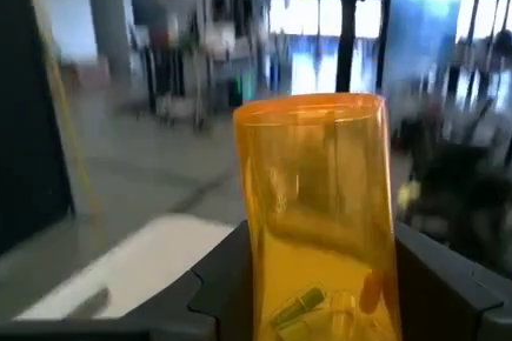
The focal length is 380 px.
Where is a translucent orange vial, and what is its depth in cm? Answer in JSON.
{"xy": [320, 232], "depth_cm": 8.2}
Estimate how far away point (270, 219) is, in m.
0.08
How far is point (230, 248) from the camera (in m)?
0.09
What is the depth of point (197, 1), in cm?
403.0
